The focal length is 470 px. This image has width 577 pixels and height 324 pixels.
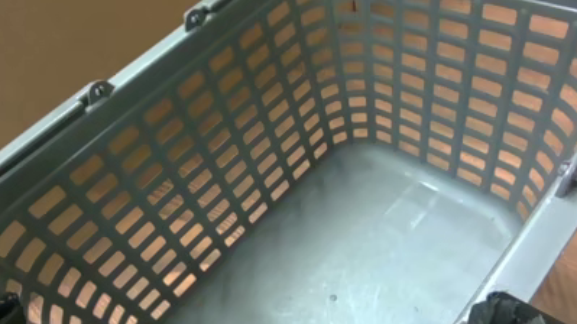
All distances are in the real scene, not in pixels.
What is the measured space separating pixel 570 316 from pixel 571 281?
1.38 inches

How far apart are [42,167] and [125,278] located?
164 millimetres

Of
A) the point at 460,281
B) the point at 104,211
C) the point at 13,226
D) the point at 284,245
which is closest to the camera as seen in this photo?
the point at 13,226

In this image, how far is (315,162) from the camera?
56.2cm

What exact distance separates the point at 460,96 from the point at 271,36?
0.181 meters

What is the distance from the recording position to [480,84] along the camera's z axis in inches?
17.13

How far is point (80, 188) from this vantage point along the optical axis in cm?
35.5

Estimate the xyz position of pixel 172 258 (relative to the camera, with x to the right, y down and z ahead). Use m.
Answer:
(-0.119, 0.099, 0.477)

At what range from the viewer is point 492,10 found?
14.88 inches

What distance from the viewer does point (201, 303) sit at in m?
0.489

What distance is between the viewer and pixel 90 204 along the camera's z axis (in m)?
0.368

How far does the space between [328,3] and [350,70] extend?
0.079m

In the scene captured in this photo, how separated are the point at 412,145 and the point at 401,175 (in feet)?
0.121

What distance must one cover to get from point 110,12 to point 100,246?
253 mm

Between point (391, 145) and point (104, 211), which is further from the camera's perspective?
point (391, 145)

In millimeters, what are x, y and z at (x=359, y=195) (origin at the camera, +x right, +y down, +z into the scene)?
(78, 38, 534)

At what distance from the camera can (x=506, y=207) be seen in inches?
18.94

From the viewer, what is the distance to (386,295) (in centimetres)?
46.5

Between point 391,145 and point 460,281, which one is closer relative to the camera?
point 460,281

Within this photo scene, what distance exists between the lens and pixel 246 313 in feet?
1.560

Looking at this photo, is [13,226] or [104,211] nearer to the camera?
[13,226]

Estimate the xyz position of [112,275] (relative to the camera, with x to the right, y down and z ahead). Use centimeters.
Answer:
(-15.7, 10.1, 40.9)

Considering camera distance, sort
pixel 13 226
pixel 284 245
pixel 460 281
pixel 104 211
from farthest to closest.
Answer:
pixel 284 245 → pixel 460 281 → pixel 104 211 → pixel 13 226
